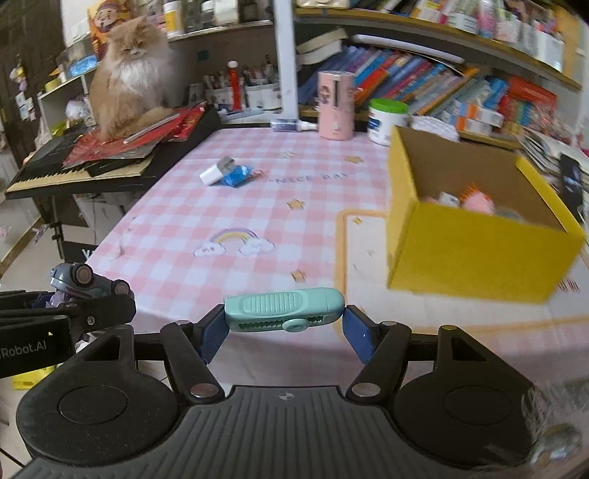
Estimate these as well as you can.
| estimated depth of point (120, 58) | 19.2 inches |
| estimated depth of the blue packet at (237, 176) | 17.9 inches |
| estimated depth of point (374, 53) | 22.6 inches |
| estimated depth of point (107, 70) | 20.2 inches |
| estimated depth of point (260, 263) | 12.9 inches |
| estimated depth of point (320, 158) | 21.0 inches |
